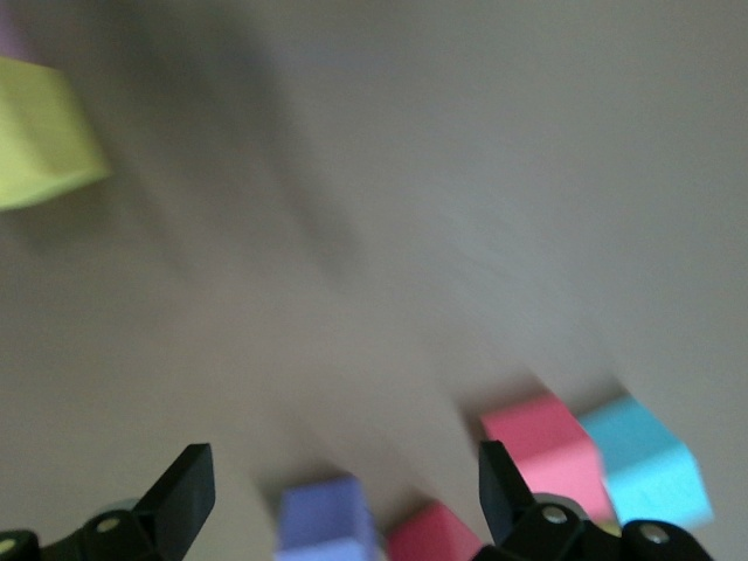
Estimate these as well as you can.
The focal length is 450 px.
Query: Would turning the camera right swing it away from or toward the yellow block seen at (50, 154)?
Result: away from
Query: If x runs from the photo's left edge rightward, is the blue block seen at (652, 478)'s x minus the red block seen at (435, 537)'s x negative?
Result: no
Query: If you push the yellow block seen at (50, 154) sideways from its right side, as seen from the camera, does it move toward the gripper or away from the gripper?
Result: away from the gripper
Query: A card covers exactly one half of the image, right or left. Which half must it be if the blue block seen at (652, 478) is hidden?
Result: right
